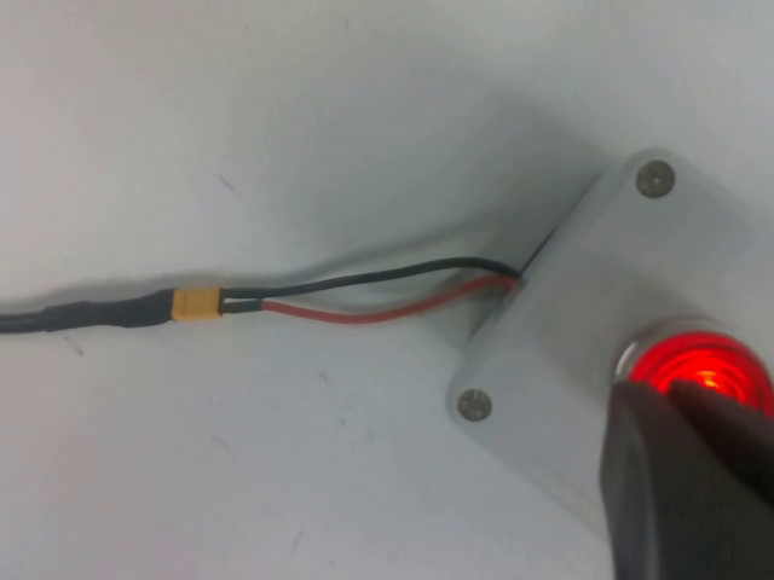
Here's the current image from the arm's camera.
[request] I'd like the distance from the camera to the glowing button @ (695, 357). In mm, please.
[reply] Looks like 133 mm.
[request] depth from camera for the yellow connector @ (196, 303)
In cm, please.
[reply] Close to 23 cm.
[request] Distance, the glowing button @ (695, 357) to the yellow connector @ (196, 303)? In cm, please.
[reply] Straight line: 15 cm.
